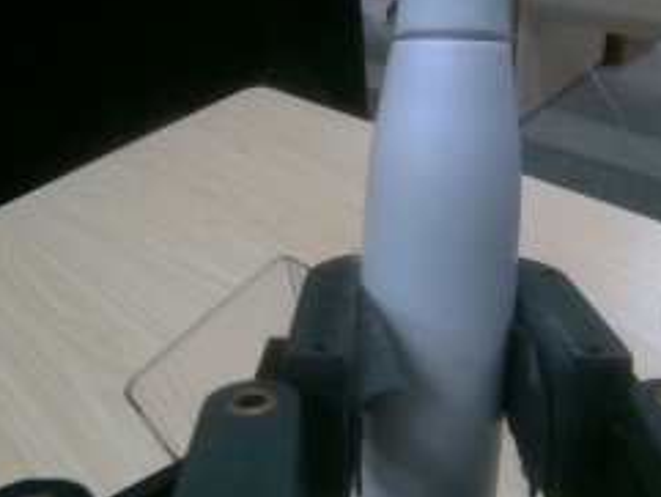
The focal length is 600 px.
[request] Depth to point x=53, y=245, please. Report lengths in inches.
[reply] Somewhere near 20.2 inches.
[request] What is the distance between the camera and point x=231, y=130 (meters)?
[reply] Somewhere near 0.629 meters.
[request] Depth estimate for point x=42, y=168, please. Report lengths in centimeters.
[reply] Roughly 80.5 centimeters from the viewpoint.
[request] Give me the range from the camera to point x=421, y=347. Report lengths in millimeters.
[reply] I'd estimate 87 millimeters.
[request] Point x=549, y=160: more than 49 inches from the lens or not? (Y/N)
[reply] Y
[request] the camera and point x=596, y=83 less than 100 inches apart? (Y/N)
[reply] Y
